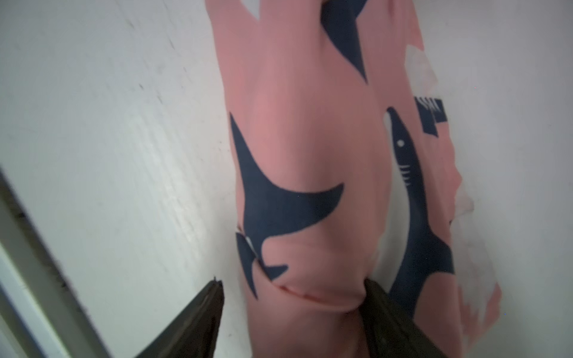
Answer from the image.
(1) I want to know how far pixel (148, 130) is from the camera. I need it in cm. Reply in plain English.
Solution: Somewhere near 10.7 centimeters.
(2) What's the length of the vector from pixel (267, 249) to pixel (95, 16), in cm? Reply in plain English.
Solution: Just about 13.6 centimeters.
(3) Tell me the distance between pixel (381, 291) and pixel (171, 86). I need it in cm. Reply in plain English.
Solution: Just about 13.8 centimeters.
